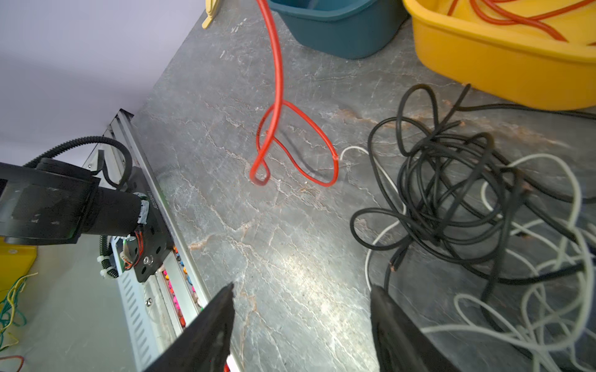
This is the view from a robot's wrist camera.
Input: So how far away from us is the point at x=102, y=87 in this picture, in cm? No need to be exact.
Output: Approximately 46 cm.
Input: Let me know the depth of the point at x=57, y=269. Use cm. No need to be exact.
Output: Approximately 42 cm.
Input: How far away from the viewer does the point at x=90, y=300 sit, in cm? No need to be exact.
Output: Approximately 34 cm.
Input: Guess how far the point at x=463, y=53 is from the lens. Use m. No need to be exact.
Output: Approximately 0.14 m.
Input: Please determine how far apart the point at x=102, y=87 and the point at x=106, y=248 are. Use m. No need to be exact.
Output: Approximately 0.34 m.
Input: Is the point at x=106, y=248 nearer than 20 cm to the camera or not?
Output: No.
